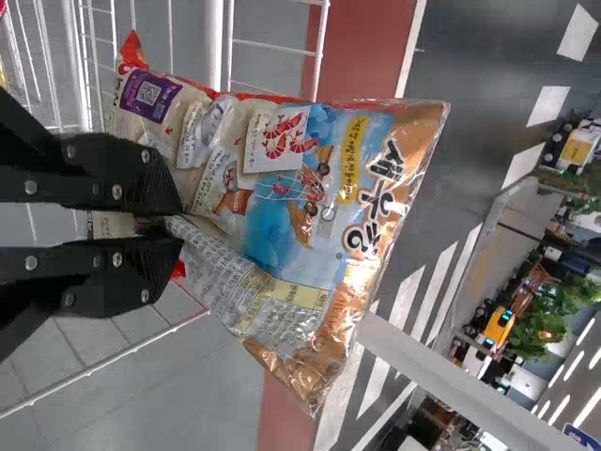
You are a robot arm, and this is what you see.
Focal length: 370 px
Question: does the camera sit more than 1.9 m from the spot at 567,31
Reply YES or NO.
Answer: YES

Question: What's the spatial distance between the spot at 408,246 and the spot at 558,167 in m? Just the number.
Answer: 4.62

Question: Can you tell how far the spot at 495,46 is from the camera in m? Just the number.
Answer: 3.11

